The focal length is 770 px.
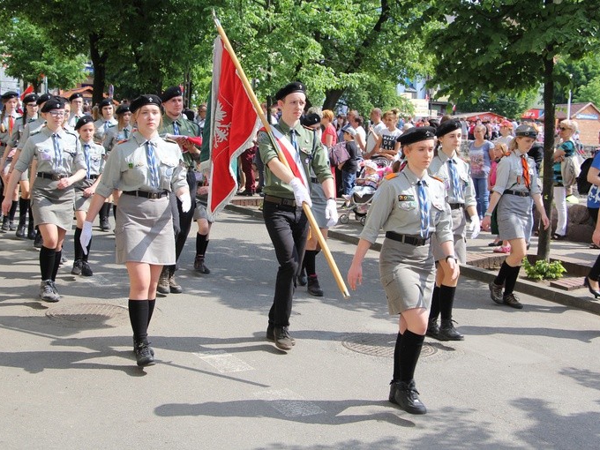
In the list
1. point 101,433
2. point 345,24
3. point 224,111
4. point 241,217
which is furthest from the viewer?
point 345,24

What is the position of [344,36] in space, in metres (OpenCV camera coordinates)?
(1.21, -5.11, 20.95)

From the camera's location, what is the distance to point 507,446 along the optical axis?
4.73 metres

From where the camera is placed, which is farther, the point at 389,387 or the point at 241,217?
the point at 241,217

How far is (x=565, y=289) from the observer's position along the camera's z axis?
8970 millimetres

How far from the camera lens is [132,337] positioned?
6.55m

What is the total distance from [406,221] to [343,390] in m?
1.31

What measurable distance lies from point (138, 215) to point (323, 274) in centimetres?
428

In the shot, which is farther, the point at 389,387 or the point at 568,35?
the point at 568,35

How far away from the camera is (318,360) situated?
6.23 m

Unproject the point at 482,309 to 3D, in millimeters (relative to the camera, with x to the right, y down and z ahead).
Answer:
(1972, 912, 8388)

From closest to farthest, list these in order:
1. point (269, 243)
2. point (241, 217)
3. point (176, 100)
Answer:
1. point (176, 100)
2. point (269, 243)
3. point (241, 217)

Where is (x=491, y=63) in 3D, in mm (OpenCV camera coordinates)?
(2332, -1957, 9418)

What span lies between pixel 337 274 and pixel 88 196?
13.5 feet

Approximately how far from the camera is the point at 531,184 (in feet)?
27.5

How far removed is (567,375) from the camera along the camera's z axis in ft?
20.4

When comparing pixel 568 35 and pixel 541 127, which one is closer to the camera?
pixel 568 35

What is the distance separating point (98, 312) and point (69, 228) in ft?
3.51

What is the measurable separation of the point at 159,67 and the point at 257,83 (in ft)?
9.72

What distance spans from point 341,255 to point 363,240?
19.9 feet

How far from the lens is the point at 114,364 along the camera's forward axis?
5.89 metres

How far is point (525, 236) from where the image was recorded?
8286 millimetres

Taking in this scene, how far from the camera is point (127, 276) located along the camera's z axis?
914 centimetres
